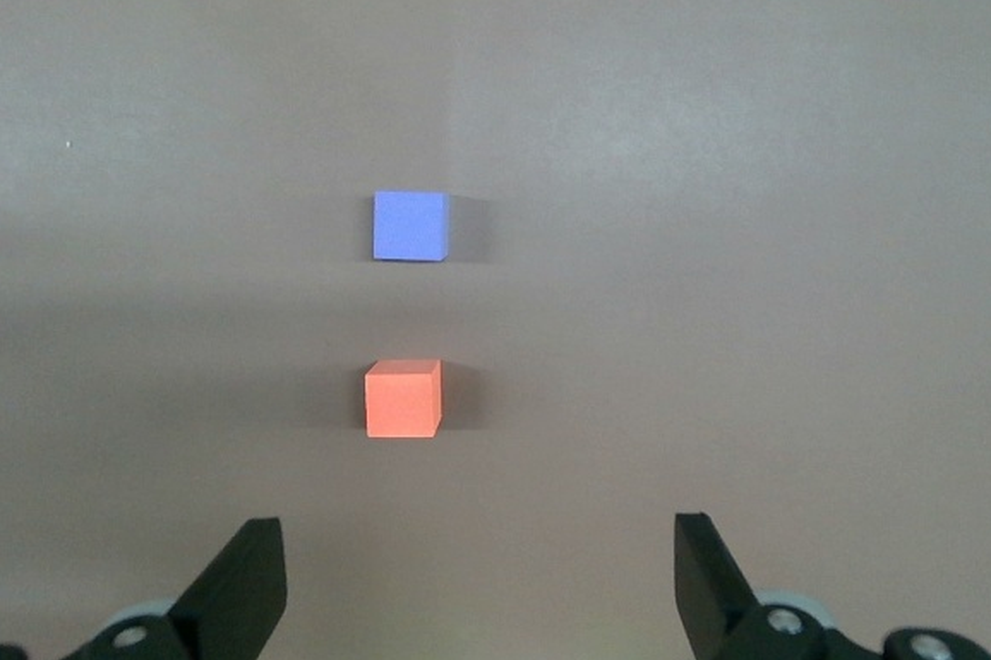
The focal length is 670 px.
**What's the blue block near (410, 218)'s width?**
Just about 6.6 cm.

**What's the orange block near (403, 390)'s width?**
Just about 6.9 cm.

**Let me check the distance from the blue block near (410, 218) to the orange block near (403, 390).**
That's roughly 15.6 cm.

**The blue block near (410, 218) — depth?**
Its depth is about 58.8 cm.

